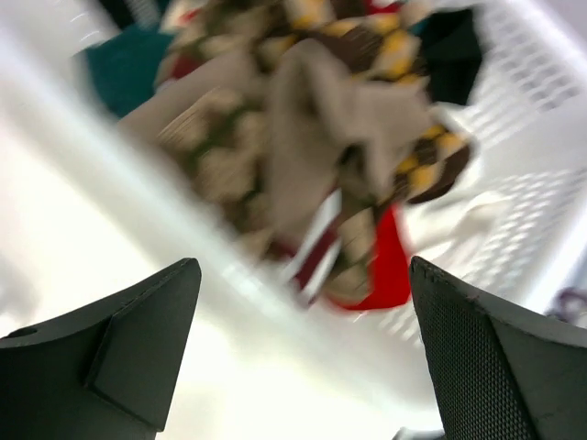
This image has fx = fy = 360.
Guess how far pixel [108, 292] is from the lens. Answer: Its depth is about 25.4 cm.
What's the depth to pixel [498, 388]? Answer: Pixel [498, 388] sits about 8.0 cm away.
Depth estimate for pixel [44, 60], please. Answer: I'd say 27.3 cm.
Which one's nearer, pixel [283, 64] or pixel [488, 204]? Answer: Pixel [283, 64] is nearer.
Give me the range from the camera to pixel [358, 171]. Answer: I'd estimate 22.1 cm.
